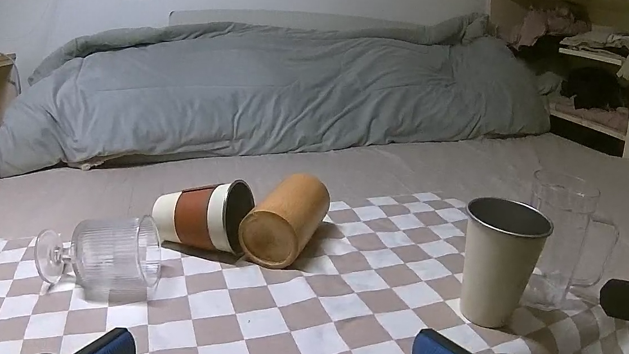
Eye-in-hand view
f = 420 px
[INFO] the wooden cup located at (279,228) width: 63 millimeters
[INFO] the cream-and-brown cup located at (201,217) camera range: 438 millimeters
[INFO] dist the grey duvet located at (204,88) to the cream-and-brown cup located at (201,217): 735 millimeters
